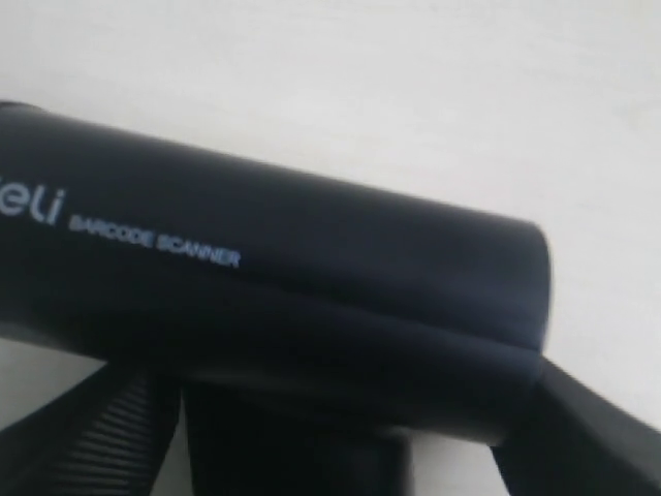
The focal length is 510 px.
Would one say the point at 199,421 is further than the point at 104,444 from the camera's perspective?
Yes

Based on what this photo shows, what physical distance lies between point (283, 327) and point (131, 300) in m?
0.02

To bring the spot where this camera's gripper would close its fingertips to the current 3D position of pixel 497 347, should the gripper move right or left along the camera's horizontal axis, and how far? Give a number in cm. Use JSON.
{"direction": "right", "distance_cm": 2.4}

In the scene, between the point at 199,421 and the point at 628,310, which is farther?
the point at 628,310

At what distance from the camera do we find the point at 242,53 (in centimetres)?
14.9

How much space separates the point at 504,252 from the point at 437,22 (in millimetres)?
90

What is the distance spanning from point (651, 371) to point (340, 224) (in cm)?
9.8

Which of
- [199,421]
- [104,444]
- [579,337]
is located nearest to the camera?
[104,444]

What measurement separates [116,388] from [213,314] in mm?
25

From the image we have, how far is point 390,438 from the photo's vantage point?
0.10m

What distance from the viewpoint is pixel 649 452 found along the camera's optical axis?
7.0cm

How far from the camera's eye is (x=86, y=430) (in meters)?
0.08

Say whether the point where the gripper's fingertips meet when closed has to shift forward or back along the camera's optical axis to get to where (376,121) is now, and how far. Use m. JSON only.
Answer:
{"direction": "forward", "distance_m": 0.023}

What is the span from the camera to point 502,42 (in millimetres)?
145

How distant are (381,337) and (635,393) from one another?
0.09 meters

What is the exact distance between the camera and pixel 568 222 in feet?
0.44

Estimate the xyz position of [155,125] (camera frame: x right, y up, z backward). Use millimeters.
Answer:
(-50, 29, -146)

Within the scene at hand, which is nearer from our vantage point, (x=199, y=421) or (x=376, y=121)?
(x=199, y=421)

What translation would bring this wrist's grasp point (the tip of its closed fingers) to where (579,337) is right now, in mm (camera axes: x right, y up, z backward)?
(62, 6, -10)

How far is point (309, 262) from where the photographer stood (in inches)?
3.09

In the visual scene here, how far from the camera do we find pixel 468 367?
7.8cm

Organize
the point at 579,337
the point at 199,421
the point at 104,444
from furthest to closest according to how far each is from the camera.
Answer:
the point at 579,337
the point at 199,421
the point at 104,444

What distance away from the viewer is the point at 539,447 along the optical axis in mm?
73

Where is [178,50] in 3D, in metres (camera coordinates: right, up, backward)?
(-0.044, 0.052, -0.150)

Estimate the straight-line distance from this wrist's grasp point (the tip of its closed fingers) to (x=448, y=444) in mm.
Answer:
35

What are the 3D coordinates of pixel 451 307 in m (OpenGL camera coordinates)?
(0.019, -0.012, -0.078)

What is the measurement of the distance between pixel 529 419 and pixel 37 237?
8.3 centimetres
